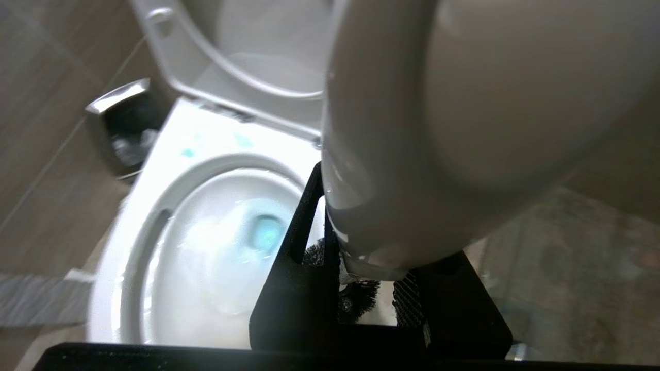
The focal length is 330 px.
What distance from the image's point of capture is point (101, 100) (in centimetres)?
73.5

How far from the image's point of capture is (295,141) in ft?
1.80

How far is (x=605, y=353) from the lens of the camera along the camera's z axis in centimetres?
80.0

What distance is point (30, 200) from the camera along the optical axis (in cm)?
69.0

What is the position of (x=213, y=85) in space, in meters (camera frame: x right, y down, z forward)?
(-0.178, -0.153, 0.499)

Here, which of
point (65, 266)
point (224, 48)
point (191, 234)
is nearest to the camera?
point (224, 48)

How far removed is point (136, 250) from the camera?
0.52 meters

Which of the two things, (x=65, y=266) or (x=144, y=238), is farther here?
(x=65, y=266)

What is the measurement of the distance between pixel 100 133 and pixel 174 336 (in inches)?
18.33

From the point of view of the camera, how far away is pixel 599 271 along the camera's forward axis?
34.02 inches

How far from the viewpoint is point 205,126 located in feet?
1.83

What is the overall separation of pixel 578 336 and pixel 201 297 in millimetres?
888

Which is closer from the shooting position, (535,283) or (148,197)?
(148,197)

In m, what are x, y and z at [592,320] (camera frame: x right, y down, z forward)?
(0.653, 0.336, 0.825)

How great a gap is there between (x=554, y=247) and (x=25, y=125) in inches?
49.18

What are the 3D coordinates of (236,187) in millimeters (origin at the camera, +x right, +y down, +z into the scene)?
(-182, 1, 638)

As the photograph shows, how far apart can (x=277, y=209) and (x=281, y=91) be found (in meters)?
0.29

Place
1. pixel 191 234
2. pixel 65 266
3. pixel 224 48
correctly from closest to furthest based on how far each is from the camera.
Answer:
pixel 224 48, pixel 191 234, pixel 65 266

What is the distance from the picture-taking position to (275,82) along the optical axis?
1.468ft

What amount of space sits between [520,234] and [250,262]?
723 mm

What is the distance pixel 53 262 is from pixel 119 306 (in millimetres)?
472

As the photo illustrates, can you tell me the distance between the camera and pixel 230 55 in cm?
44.0
